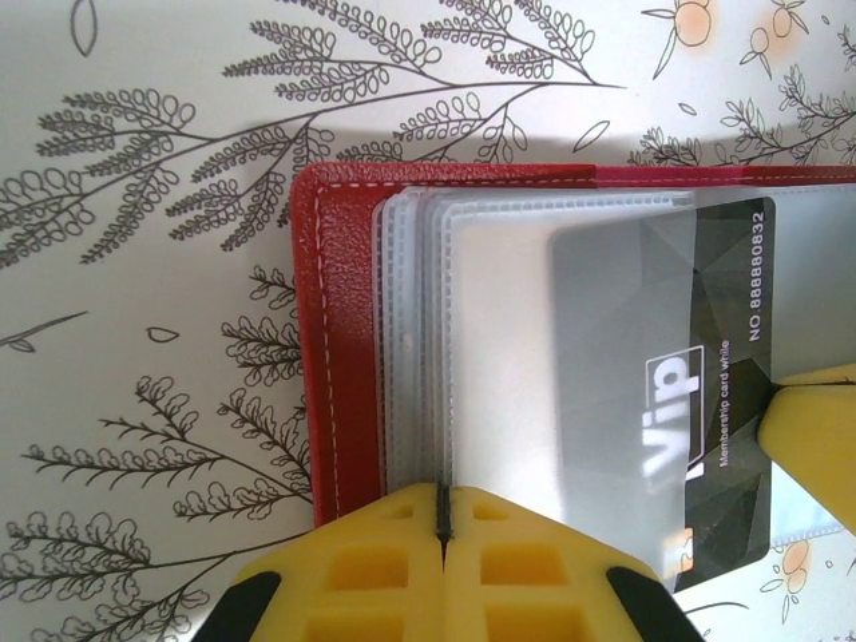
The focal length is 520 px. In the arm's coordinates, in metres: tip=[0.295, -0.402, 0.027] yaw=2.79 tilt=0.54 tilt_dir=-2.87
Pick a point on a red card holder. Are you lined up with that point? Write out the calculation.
Red card holder: pixel (328, 336)
Where the gripper would land: (419, 489)
Error right in the picture ≈ -0.019 m
Error up in the picture ≈ 0.034 m
Picture right, in the arm's axes = (cos(yaw), sin(yaw)) = (cos(2.79), sin(2.79)) = (-0.939, 0.344)
Picture up, in the arm's axes = (-sin(yaw), cos(yaw)) = (-0.344, -0.939)
Move = error right * picture right + error up * picture up = -0.019 * (-0.939, 0.344) + 0.034 * (-0.344, -0.939) = (0.006, -0.038) m
Target = tip + move = (0.295, -0.402) + (0.006, -0.038) = (0.301, -0.440) m
Length of the move = sqrt(0.006^2 + (-0.038)^2) = 0.038 m
Lined up (within 0.02 m)? 0.038 >= 0.02, so no
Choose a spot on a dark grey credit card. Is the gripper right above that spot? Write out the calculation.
Dark grey credit card: pixel (669, 403)
Where the gripper would land: (419, 489)
Error right in the picture ≈ 0.049 m
Error up in the picture ≈ 0.016 m
Picture right, in the arm's axes = (cos(yaw), sin(yaw)) = (cos(2.79), sin(2.79)) = (-0.939, 0.344)
Picture up, in the arm's axes = (-sin(yaw), cos(yaw)) = (-0.344, -0.939)
Move = error right * picture right + error up * picture up = 0.049 * (-0.939, 0.344) + 0.016 * (-0.344, -0.939) = (-0.052, 0.002) m
Target = tip + move = (0.295, -0.402) + (-0.052, 0.002) = (0.243, -0.400) m
Length of the move = sqrt((-0.052)^2 + 0.002^2) = 0.052 m
Lined up (within 0.02 m)? 0.052 >= 0.02, so no
